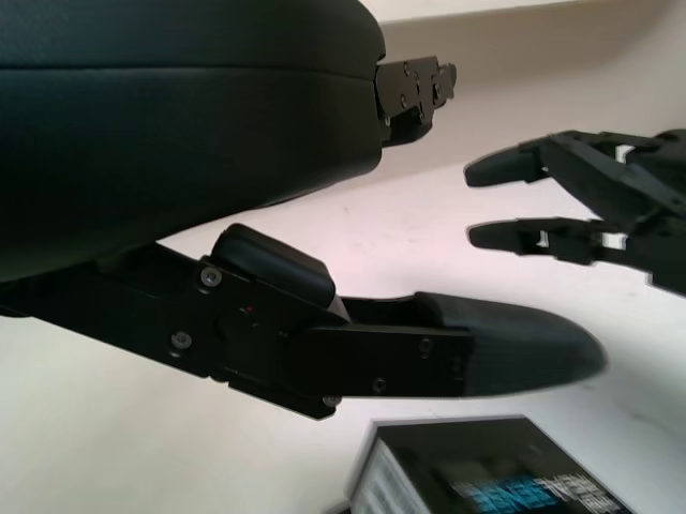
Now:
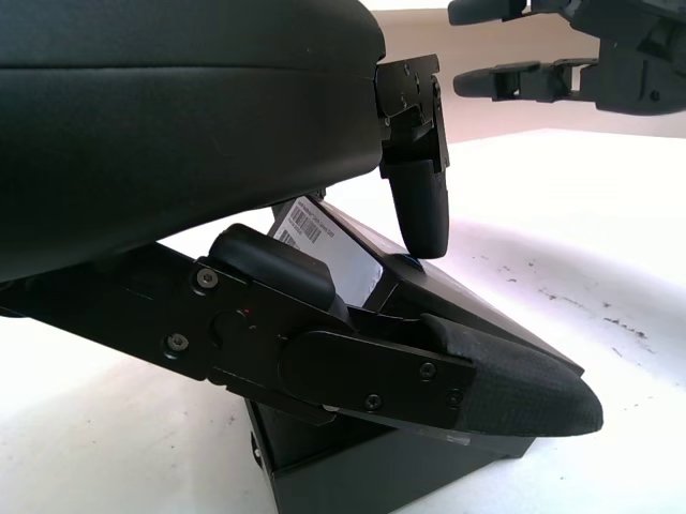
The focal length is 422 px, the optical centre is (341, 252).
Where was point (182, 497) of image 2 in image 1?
out of view
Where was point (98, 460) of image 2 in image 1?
out of view
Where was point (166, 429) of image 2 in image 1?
out of view
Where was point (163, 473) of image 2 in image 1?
out of view
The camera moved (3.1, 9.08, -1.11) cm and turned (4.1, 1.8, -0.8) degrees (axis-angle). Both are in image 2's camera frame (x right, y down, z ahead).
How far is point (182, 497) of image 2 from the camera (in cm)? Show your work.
Same point in image 1: out of view, so can't triangulate
Depth ≈ 14.4 cm
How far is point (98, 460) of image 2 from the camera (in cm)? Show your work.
Same point in image 1: out of view, so can't triangulate
Depth ≈ 15.8 cm
